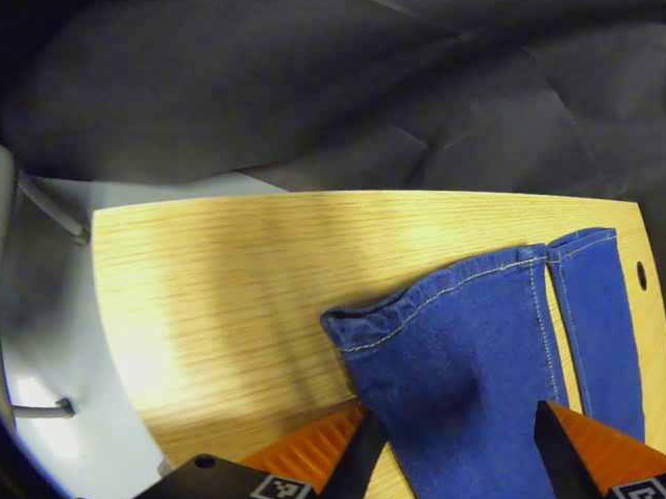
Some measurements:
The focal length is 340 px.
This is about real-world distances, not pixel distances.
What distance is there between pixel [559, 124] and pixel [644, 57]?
10.0 in
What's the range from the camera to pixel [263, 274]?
6.1 in
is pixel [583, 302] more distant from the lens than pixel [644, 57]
No
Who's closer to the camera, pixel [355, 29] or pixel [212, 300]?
Pixel [212, 300]
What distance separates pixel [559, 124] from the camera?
20.5 in
